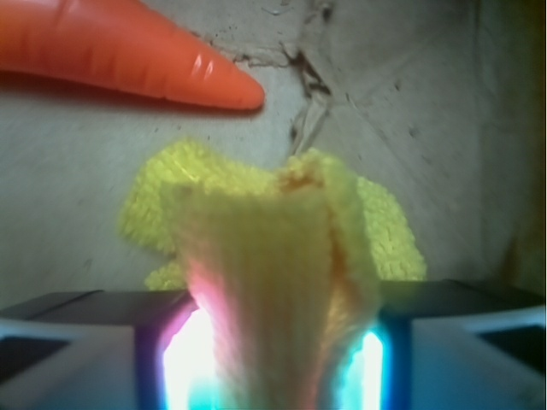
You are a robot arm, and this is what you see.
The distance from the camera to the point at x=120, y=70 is 62 millimetres.
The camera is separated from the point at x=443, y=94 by 77 millimetres.
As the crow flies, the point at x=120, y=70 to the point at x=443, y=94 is 85 millimetres.
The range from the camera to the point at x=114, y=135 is 75 millimetres.
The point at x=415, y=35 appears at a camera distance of 76 millimetres.
